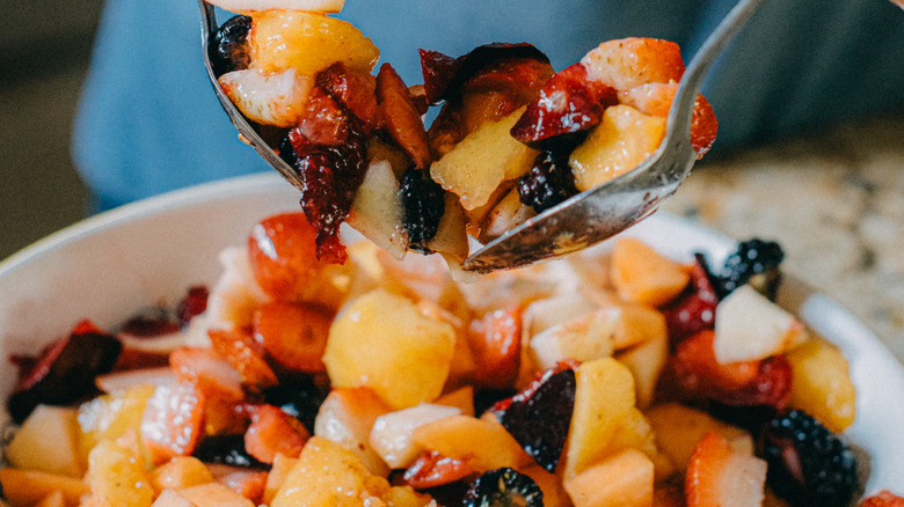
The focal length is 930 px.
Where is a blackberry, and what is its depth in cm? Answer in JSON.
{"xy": [421, 207], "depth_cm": 20.2}
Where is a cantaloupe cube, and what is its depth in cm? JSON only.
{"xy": [389, 350], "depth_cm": 24.4}
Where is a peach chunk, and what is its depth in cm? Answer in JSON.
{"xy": [307, 43], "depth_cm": 19.6}
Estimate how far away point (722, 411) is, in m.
0.263
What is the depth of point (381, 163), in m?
0.203
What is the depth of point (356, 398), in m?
0.247
